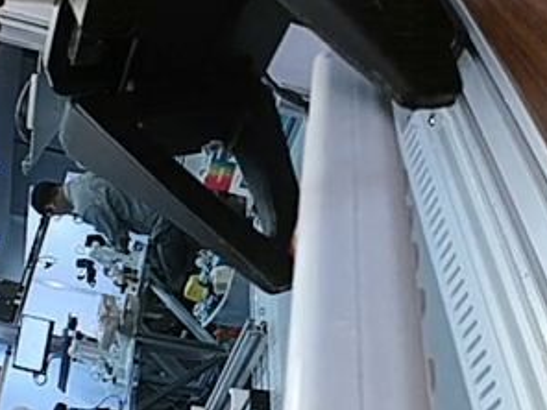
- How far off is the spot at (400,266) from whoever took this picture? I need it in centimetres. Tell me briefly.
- Its depth is about 7.8 centimetres.
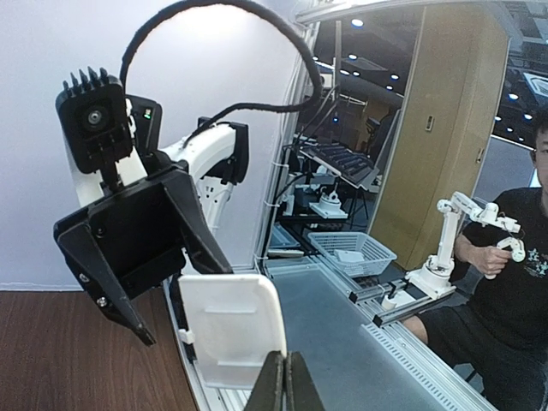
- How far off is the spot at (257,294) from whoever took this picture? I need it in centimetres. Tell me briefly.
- Its depth is about 8.7 centimetres.
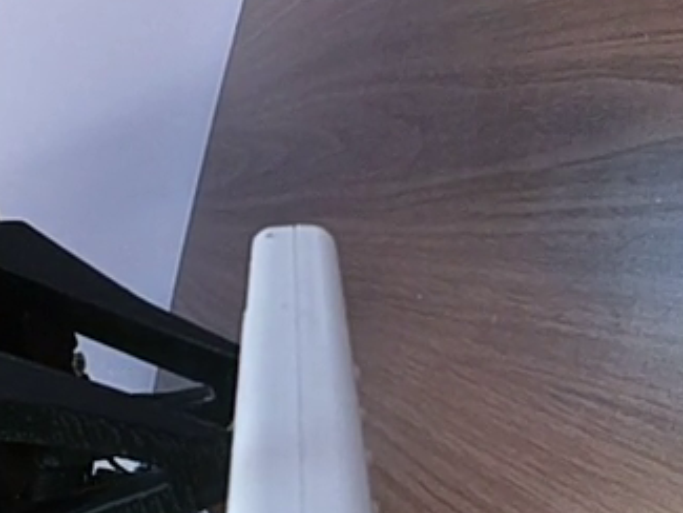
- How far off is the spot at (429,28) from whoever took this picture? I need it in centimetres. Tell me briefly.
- Its depth is about 36.2 centimetres.
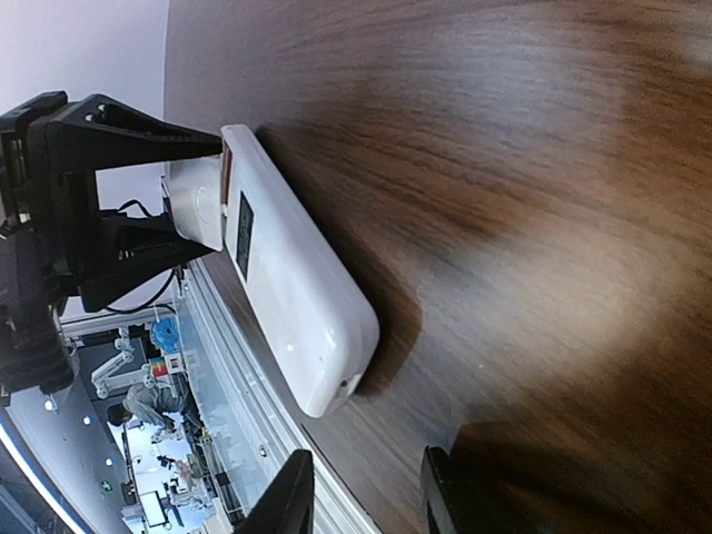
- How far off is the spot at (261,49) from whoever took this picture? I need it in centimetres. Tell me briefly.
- Its depth is about 15.2 centimetres.
